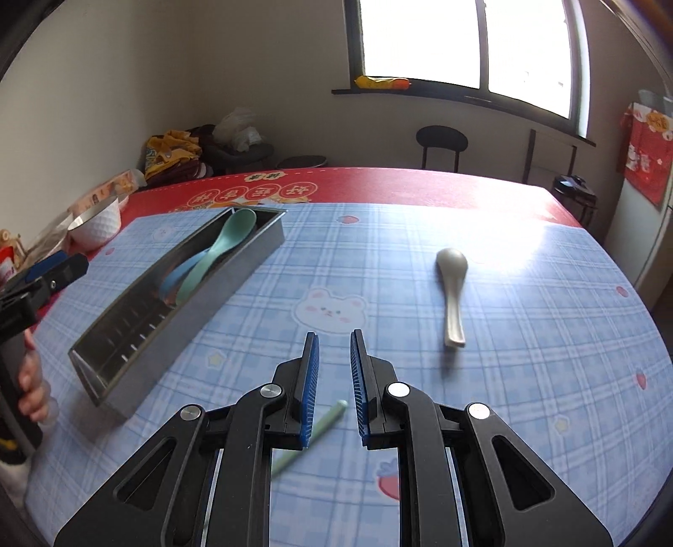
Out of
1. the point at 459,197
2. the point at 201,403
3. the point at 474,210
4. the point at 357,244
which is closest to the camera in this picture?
the point at 201,403

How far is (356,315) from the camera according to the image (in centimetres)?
22.5

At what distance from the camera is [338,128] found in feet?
3.632

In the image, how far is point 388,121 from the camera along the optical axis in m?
1.052

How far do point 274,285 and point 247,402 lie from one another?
195 millimetres

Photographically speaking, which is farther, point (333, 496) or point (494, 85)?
point (494, 85)

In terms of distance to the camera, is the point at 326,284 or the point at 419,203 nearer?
the point at 326,284

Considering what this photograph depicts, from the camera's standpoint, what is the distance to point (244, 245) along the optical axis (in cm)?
25.0

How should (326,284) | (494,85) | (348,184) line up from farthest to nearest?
(494,85)
(348,184)
(326,284)

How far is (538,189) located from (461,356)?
573 millimetres

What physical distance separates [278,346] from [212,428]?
0.138 m

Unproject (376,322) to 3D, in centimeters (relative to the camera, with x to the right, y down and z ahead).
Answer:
(3.8, 3.6, 21.7)

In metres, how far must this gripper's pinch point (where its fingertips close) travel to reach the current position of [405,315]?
0.111

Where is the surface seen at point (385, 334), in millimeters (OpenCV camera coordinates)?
(43, 45, 206)

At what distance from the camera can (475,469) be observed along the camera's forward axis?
0.148 feet

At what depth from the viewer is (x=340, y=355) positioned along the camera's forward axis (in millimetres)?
195

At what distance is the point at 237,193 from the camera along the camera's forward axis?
487 mm

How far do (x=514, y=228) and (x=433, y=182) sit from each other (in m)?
0.199

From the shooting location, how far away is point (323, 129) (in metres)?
1.117

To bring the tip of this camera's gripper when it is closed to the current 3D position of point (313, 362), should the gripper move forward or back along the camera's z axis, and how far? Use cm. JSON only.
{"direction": "back", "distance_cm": 3.1}

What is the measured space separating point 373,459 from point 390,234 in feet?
0.849

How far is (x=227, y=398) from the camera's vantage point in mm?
168

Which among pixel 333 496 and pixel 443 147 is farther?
pixel 443 147

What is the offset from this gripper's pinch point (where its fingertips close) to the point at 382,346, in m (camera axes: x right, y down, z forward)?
(0.039, 0.016, 0.069)

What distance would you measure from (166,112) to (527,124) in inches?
71.66

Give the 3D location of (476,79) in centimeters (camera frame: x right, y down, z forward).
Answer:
(76.7, -105.7, 90.4)

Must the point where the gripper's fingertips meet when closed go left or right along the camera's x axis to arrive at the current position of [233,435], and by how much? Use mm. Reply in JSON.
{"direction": "left", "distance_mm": 28}
